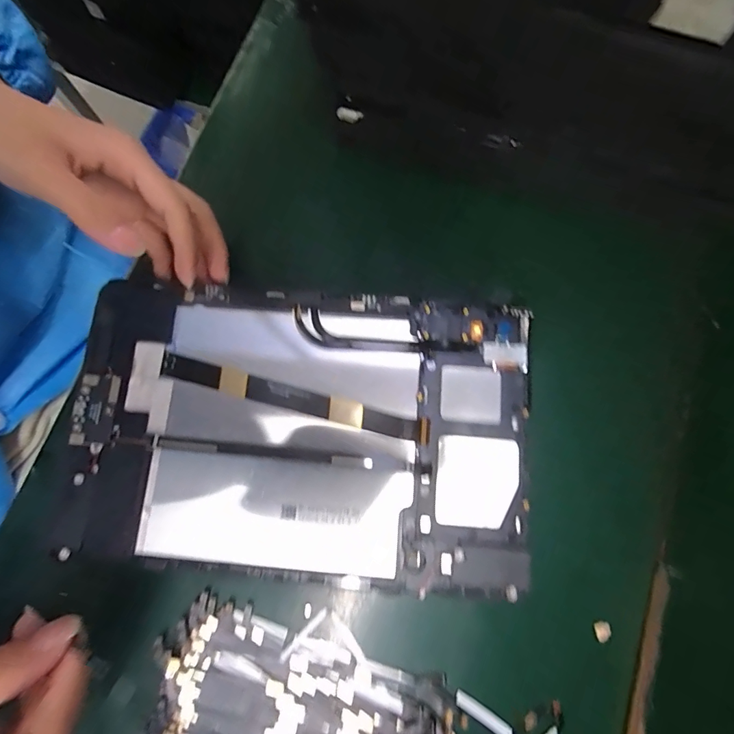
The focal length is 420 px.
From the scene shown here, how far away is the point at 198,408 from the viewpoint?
0.225 metres

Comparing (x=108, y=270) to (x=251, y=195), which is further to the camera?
(x=108, y=270)

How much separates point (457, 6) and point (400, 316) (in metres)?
0.134

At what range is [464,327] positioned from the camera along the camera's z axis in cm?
22.9

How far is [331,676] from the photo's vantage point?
0.725 ft

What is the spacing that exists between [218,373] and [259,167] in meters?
0.146

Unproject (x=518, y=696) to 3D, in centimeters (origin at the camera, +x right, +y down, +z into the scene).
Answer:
(7.9, 17.3, 22.0)

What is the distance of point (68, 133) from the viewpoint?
0.207 metres

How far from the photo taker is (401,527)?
8.28 inches

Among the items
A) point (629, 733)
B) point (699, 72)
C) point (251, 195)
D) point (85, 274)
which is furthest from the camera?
point (85, 274)

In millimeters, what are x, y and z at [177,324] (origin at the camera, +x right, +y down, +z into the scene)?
(-106, -24, 237)

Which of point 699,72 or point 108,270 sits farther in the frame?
point 108,270

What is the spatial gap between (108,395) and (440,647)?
224mm

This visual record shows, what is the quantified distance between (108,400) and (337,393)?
122 mm

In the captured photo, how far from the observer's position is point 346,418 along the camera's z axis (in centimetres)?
22.5

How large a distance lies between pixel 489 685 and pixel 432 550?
85 millimetres

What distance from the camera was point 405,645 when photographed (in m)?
0.227

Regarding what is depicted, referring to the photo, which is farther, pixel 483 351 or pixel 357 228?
pixel 357 228

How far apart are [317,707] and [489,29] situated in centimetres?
32.2

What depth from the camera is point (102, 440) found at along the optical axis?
0.222 meters

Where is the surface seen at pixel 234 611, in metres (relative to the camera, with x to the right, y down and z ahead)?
(-0.071, 0.131, 0.228)

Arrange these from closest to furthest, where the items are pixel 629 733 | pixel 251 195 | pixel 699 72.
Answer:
pixel 699 72 → pixel 629 733 → pixel 251 195

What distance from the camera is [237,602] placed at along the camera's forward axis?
229mm
